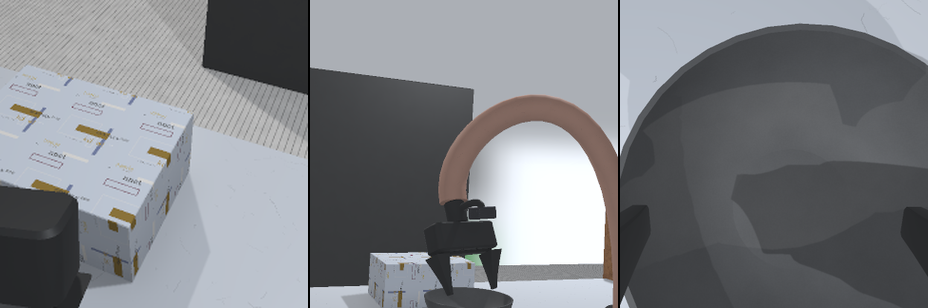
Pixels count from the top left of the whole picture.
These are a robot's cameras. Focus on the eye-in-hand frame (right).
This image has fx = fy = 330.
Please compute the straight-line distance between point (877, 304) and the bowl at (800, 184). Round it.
Close to 7 centimeters.
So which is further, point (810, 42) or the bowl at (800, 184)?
I think the bowl at (800, 184).
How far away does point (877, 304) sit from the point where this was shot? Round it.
Depth: 17 centimeters.
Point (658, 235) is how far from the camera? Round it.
Roughly 16 centimeters from the viewpoint.
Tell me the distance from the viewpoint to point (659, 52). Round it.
Looks like 20 centimeters.
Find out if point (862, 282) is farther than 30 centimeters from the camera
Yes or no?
No.
